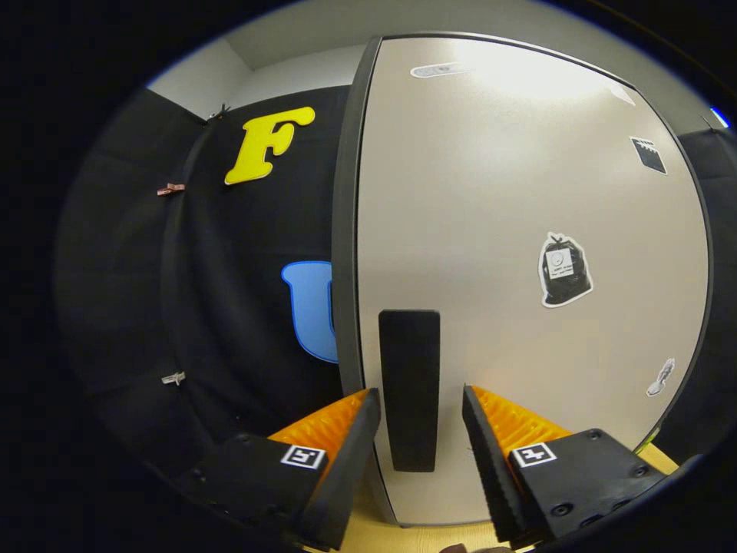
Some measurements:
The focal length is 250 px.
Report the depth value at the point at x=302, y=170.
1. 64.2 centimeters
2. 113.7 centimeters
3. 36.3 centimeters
1
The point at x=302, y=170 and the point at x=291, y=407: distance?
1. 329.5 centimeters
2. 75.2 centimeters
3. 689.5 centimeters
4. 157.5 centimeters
2
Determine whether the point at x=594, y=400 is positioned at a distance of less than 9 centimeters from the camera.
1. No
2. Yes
1
